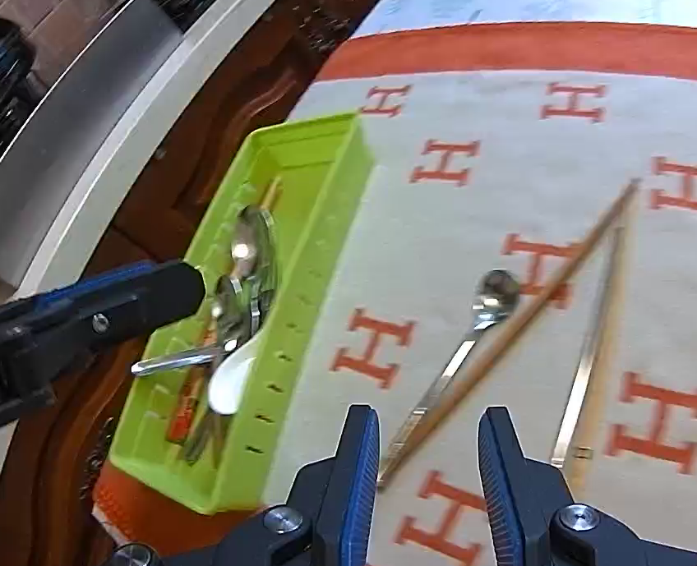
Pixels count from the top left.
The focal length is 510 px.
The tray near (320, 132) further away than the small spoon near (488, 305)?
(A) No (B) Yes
(B) Yes
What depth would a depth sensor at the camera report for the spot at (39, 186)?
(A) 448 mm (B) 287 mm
(A) 448 mm
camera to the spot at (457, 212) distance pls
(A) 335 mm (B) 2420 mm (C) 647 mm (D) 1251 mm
(A) 335 mm
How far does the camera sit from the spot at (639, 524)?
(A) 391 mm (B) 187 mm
(B) 187 mm
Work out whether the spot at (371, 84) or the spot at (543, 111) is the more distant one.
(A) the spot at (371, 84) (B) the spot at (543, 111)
(A) the spot at (371, 84)
